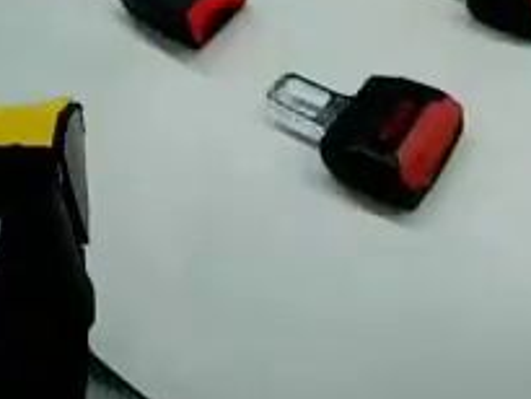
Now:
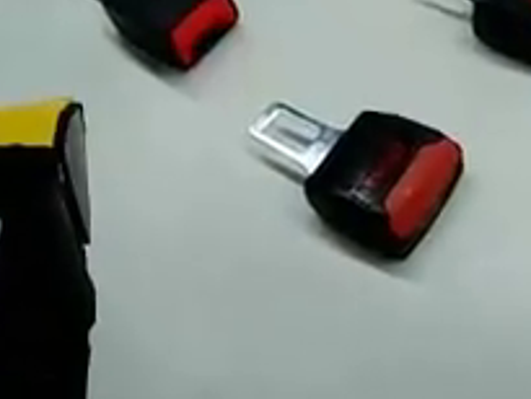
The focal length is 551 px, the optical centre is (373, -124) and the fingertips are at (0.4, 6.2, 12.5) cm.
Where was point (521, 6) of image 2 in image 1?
out of view
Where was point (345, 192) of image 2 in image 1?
[357, 149]
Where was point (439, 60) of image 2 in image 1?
[435, 35]
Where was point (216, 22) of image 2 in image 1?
[226, 2]
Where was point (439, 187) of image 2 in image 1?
[443, 143]
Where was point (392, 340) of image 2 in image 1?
[404, 289]
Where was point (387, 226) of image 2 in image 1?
[398, 177]
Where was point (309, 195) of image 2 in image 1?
[323, 155]
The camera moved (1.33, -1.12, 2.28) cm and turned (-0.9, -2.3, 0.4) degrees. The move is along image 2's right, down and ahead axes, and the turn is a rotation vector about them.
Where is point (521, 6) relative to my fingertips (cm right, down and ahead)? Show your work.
Match in image 1: out of view, so can't triangulate
Depth ≈ 25.1 cm
Right of the camera ≈ 7.1 cm
Down from the camera ≈ 6.2 cm
From the fingertips = (right, down, depth) − fingertips = (7.1, 6.2, 25.1) − (0.4, 6.2, 12.5) = (6.7, 0.0, 12.6) cm
If I closed now, would that point be between the fingertips? no
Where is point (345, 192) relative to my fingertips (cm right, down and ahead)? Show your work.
Match in image 1: (357, 149)
Lens distortion: too large to triangulate
Depth ≈ 17.5 cm
Right of the camera ≈ -1.0 cm
Down from the camera ≈ 11.4 cm
From the fingertips = (right, down, depth) − fingertips = (-1.0, 11.4, 17.5) − (0.4, 6.2, 12.5) = (-1.4, 5.2, 5.0) cm
If I closed now, would that point be between the fingertips? no
